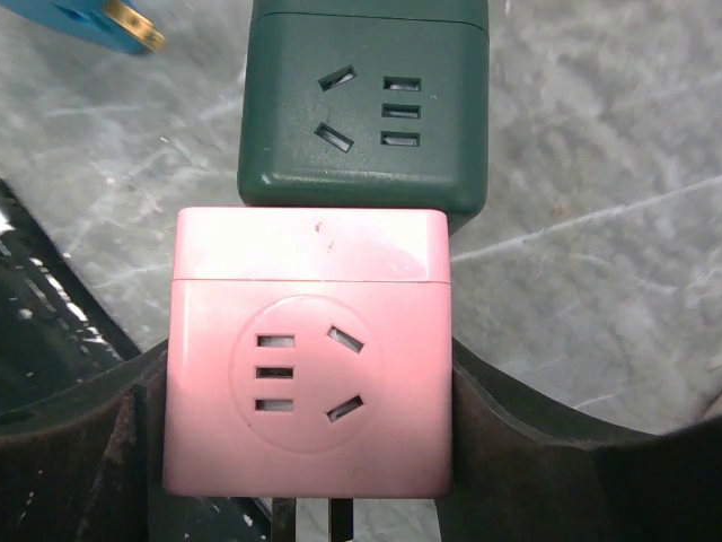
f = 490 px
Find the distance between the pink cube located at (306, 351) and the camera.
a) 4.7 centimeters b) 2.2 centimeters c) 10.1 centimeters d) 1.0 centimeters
c
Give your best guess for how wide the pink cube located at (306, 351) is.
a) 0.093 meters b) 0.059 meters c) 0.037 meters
b
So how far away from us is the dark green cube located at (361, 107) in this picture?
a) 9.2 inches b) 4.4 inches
b
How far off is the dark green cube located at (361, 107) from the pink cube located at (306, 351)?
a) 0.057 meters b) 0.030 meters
a
